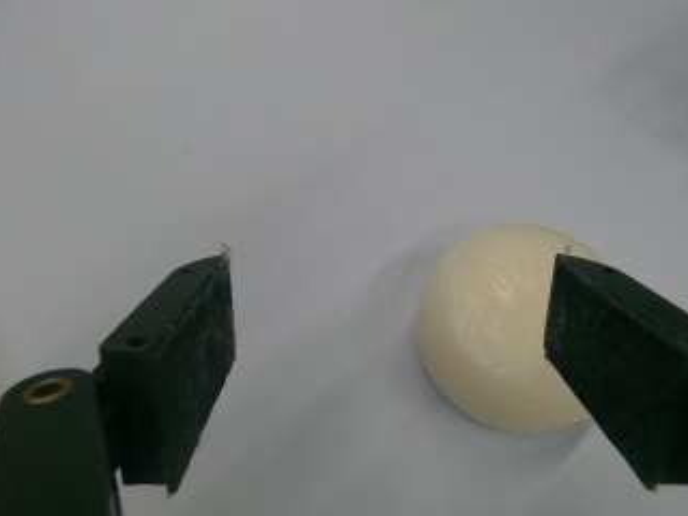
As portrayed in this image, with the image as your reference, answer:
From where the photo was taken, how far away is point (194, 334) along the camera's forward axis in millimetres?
78

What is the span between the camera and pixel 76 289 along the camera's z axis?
0.583 ft

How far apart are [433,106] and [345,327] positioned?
0.138m

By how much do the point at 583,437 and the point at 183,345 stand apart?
0.138m

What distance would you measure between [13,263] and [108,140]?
74 millimetres

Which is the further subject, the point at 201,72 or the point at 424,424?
the point at 201,72

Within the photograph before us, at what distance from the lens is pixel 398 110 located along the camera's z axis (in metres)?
0.244

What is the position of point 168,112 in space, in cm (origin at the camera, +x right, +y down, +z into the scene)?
(-9.0, -7.5, 23.7)

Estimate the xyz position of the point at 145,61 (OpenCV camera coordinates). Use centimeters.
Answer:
(-11.3, -11.2, 26.2)

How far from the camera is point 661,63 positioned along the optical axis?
27.6cm

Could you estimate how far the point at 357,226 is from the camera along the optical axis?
199 mm

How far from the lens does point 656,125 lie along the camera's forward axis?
24.3 cm

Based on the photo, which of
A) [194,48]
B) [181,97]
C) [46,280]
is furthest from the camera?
[194,48]

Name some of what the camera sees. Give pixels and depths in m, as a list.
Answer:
- ball (510, 323): 0.136 m

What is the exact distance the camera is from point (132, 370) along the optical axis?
0.215ft

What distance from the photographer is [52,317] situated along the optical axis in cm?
17.1

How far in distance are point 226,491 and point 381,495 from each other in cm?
4.7
